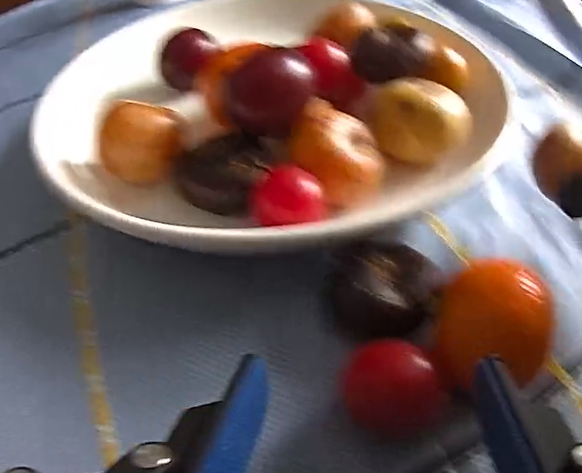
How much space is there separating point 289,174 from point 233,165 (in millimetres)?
27

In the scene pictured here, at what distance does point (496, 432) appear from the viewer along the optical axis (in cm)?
8.8

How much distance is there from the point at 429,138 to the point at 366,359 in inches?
4.13

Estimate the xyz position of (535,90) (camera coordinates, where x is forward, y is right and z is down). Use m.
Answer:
(0.289, 0.169, -0.106)

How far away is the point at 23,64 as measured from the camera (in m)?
0.36

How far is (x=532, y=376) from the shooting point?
132mm

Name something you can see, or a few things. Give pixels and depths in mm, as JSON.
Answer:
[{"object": "dark purple fruit", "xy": [379, 288], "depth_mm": 157}, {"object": "red tomato", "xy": [392, 387], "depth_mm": 129}]

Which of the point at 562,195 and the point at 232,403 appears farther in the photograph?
the point at 562,195

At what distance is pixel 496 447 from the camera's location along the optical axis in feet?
0.29

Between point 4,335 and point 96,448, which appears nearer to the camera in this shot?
point 96,448

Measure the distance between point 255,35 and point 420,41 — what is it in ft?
0.48

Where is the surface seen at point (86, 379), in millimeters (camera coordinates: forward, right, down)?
(160, -79, 52)

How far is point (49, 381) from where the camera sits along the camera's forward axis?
0.524ft

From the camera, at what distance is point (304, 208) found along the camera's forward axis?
0.17 m

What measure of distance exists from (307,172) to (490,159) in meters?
0.07

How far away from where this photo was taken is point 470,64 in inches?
10.02

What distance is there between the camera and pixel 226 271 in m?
0.19

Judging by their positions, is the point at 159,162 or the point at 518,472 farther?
the point at 159,162
